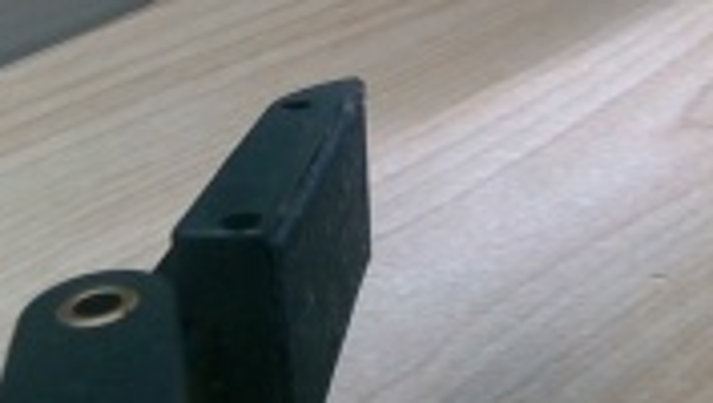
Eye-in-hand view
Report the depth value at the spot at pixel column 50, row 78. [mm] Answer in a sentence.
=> The spot at pixel column 50, row 78 lies at roughly 161 mm from the camera.
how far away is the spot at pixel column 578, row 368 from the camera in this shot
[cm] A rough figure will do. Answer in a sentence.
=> Along the camera's viewing axis, the spot at pixel column 578, row 368 is 13 cm out.
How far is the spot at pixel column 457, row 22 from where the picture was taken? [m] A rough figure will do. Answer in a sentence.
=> The spot at pixel column 457, row 22 is at a depth of 0.17 m.
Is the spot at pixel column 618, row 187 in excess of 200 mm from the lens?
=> No
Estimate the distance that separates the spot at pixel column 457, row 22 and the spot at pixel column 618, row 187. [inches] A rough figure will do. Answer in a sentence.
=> Taking depth into account, the spot at pixel column 457, row 22 and the spot at pixel column 618, row 187 are 2 in apart.
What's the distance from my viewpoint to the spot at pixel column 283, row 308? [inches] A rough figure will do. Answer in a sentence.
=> Looking through the camera, the spot at pixel column 283, row 308 is about 3 in away.
